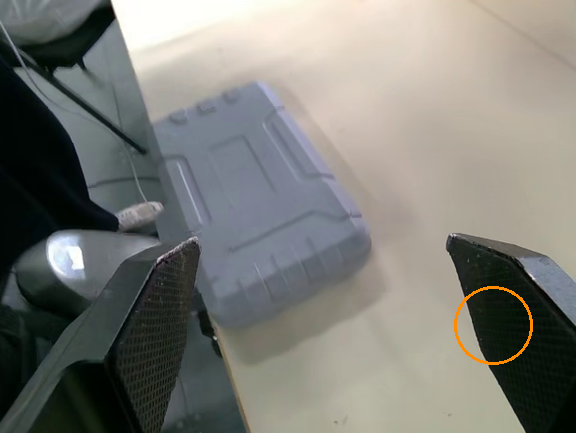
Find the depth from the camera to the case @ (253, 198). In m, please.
The depth is 0.263 m.
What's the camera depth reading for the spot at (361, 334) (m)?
The spot at (361, 334) sits about 0.231 m away.
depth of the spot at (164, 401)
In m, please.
Maybe 0.071 m.
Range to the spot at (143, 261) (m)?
That's 0.075 m.
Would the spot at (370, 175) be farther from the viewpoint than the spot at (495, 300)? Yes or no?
Yes.
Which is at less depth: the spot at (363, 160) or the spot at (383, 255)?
The spot at (383, 255) is nearer the lens.
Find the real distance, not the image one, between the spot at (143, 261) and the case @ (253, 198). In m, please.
Roughly 0.189 m in a straight line.
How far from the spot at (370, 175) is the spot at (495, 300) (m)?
About 0.223 m, straight-line.
